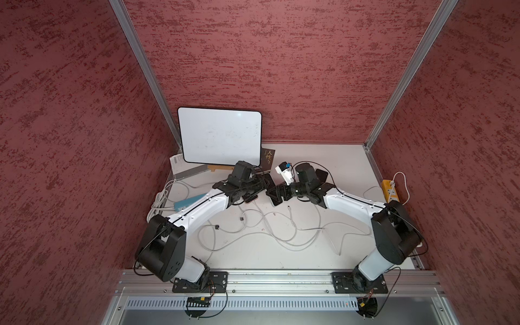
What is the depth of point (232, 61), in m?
0.881
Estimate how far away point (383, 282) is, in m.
0.753
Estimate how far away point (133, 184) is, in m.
0.831
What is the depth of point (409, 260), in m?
0.819
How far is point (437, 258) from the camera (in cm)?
76.7
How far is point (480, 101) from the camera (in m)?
0.621
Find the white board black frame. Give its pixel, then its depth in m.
(208, 136), 1.007 m
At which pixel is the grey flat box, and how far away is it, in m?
(182, 170), 1.088 m
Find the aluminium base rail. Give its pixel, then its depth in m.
(302, 284), 0.765 m
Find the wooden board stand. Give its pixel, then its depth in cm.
(213, 168), 109.1 cm
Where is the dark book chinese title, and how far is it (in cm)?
(267, 154), 116.0 cm
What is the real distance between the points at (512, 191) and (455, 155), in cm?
19.2
